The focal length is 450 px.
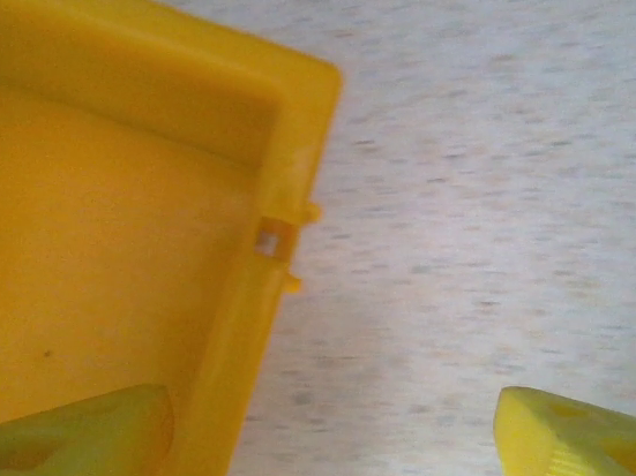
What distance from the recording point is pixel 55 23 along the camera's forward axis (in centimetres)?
9.9

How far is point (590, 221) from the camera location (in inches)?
6.85

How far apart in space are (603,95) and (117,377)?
0.21 meters

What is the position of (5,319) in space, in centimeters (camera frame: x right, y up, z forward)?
(-9.6, -2.5, 13.7)

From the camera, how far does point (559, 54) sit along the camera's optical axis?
0.574 feet

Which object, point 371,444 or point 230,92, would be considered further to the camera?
point 371,444

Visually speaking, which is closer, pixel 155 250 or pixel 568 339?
pixel 155 250

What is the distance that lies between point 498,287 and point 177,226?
0.12 meters

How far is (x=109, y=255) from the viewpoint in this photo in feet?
0.47

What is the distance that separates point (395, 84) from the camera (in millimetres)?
166

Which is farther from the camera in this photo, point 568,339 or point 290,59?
point 568,339

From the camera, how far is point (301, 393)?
6.18 inches

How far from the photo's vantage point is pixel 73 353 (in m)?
0.14

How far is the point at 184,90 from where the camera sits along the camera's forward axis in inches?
4.44

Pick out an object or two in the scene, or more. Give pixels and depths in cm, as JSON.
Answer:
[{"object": "yellow bin", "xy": [96, 233], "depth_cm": 14.3}]

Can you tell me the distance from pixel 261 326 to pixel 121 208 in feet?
0.25

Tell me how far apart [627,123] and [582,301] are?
0.244 feet

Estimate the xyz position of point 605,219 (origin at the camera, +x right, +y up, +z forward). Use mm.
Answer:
(114, 7, 175)
